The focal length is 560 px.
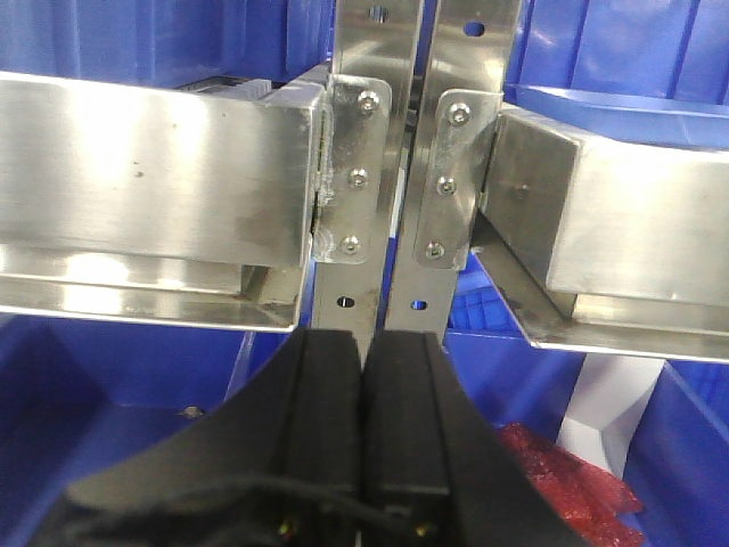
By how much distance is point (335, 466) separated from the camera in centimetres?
7.3

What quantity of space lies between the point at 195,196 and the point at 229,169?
0.018 m

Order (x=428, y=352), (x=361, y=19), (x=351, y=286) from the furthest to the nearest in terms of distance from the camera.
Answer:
(x=351, y=286) → (x=361, y=19) → (x=428, y=352)

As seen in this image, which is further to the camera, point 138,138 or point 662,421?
point 662,421

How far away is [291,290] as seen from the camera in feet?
0.900

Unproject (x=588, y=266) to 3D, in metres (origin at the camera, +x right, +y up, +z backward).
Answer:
(0.100, -0.006, -0.239)

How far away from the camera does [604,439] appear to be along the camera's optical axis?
95.4 centimetres

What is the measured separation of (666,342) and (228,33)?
44.9cm

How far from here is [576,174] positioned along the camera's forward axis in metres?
0.227

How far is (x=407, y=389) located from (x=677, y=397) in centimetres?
92.9

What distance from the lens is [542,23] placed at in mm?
650

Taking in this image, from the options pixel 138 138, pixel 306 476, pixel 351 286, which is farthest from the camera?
pixel 351 286

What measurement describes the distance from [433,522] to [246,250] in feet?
0.587

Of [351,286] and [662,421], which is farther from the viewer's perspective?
[662,421]

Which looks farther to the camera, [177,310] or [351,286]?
[351,286]

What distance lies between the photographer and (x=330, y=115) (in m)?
0.336

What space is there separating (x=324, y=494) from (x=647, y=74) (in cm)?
77.5

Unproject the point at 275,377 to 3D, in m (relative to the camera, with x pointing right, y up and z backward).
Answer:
(-0.012, -0.021, -0.092)

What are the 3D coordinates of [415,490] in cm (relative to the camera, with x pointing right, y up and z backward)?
(0.8, -2.9, -6.9)

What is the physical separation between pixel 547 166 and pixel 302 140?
0.370 ft

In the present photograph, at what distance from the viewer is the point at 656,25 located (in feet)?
2.173

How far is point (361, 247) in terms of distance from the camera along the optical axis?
379 mm

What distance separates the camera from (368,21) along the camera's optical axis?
318 millimetres
